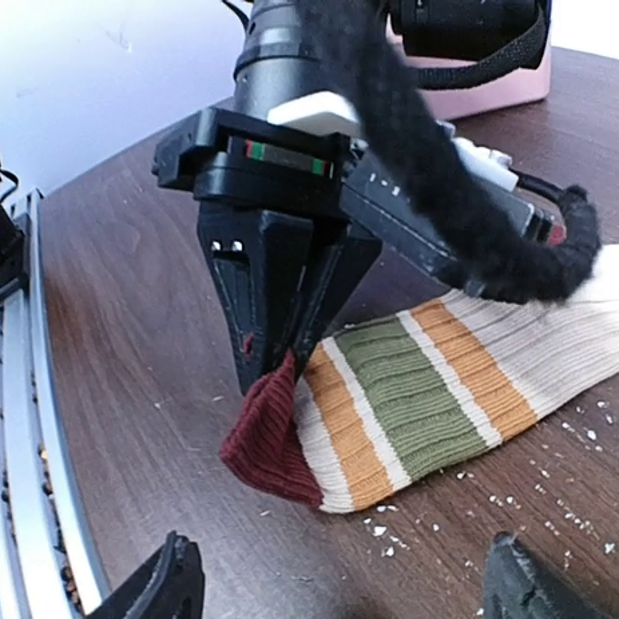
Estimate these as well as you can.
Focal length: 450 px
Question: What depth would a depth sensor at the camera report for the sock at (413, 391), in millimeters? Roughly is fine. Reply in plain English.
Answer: Estimated at 179mm.

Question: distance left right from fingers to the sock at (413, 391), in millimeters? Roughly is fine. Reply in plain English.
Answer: I'd say 31mm to the right.

